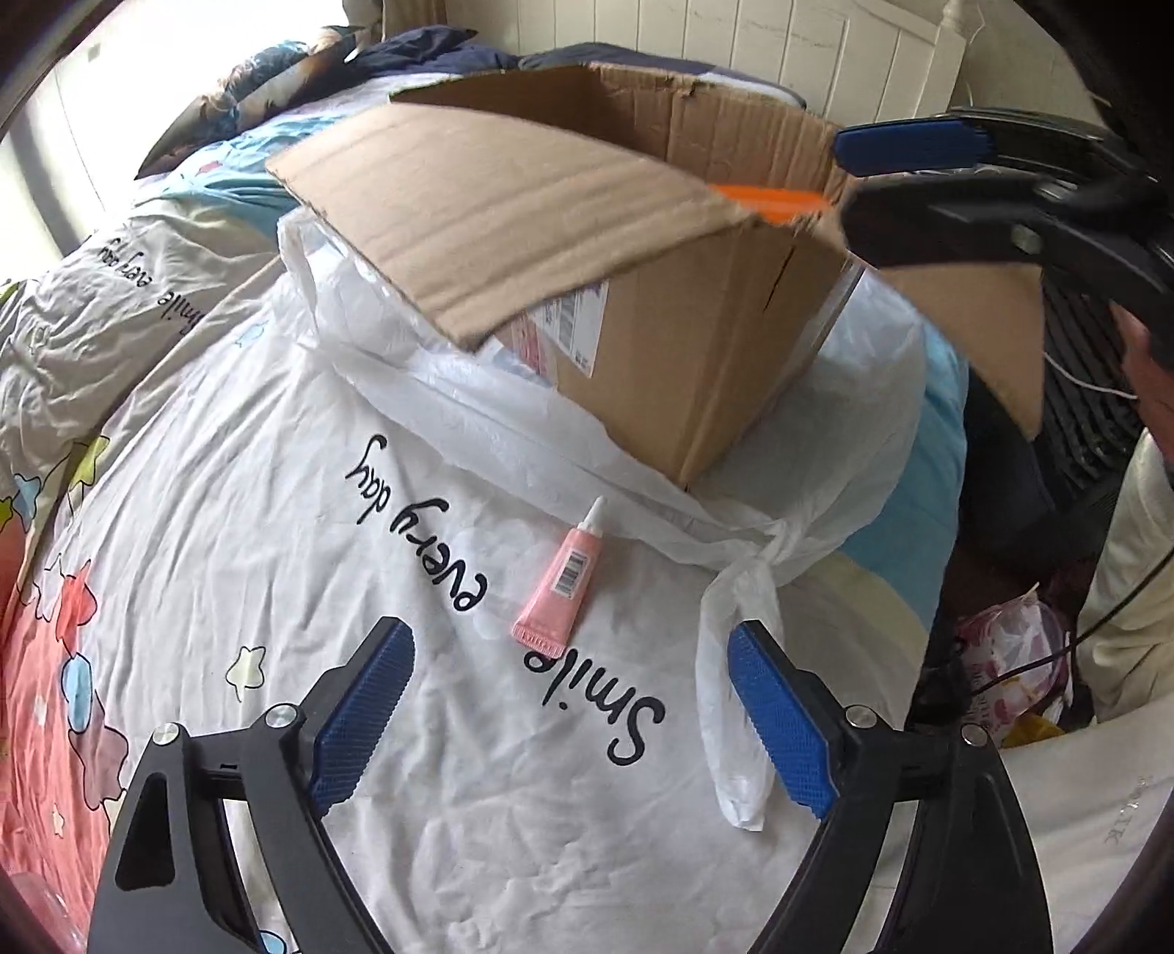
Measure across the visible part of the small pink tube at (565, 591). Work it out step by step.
Physical size ~ 6.0 cm
Opposite edges: (532, 649), (600, 534)
Apparent size = sqrt((600 - 532)**2 + (649 - 534)**2) = 134 px
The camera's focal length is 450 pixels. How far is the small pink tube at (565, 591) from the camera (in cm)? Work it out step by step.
Depth = focal length * physical size / apparent size = 450 * 6.0 / 134 = 20.1 cm
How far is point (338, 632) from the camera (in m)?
0.187
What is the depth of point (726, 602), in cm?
18.7
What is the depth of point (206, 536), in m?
0.212
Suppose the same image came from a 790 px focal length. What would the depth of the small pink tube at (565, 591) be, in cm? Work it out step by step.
Depth = focal length * physical size / apparent size = 790 * 6.0 / 134 = 35.4 cm
